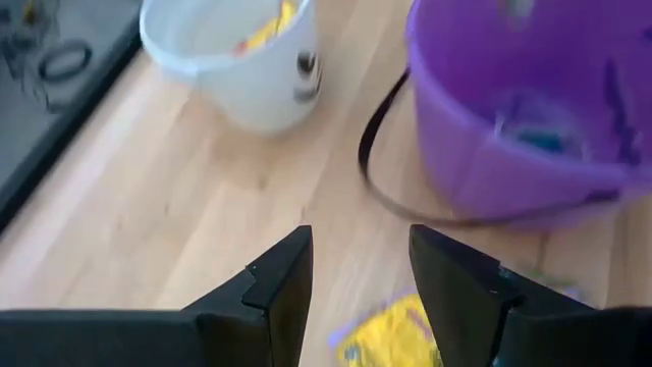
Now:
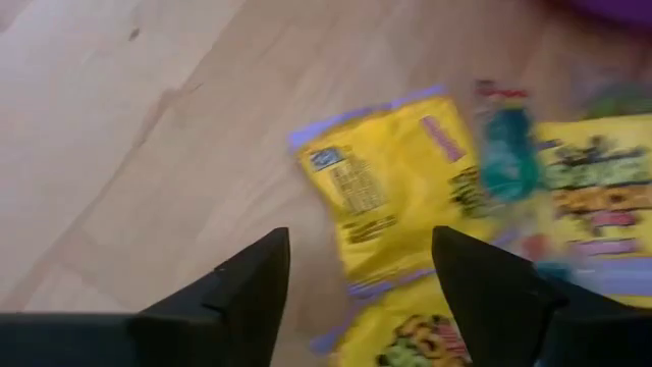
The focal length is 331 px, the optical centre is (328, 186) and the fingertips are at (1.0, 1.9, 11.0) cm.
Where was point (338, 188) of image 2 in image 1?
out of view
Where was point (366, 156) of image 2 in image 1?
[375, 347]
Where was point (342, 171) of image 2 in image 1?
[362, 362]
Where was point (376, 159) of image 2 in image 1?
[381, 349]
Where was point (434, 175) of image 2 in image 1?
[419, 354]
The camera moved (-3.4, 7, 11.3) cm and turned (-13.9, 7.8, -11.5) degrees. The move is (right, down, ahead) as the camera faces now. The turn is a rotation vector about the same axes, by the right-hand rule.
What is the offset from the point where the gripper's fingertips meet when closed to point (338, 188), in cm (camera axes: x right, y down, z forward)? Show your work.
Match in image 1: out of view, so can't triangulate
Depth ≈ 14.3 cm
Right of the camera = (x - centre x) · depth / focal length = (338 - 328) · 14.3 / 331 = 0.4 cm
Down from the camera = (y - centre y) · depth / focal length = (188 - 186) · 14.3 / 331 = 0.1 cm
From the fingertips = (right, down, depth) - fingertips = (0.4, 0.1, 14.3) - (1.0, 1.9, 11.0) = (-0.6, -1.8, 3.3) cm
Between the fingers? no
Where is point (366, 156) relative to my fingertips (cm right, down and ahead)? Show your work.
Match in image 1: (375, 347)
Lens distortion: small
Without the rotation = (375, 347) rotated by (13.9, -7.8, 11.5) degrees = (305, 258)
Disparity in y = 258 - 156 = 102 px
Pixels from centre = 258 - 186 = 72 px
Depth = (focal length · move down - pixels from centre · move ahead) / disparity = (331 · 7 - 72 · 11.3) / 102 = (2317 - 813.6) / 102 = 1503.4 / 102 = 14.7 cm
Right of the camera = (x - centre x) · depth / focal length = (366 - 328) · 14.7 / 331 = 1.7 cm
Down from the camera = (y - centre y) · depth / focal length = (156 - 186) · 14.7 / 331 = -1.3 cm
From the fingertips = (right, down, depth) - fingertips = (1.7, -1.3, 14.7) - (1.0, 1.9, 11.0) = (0.7, -3.2, 3.7) cm
Between the fingers? no
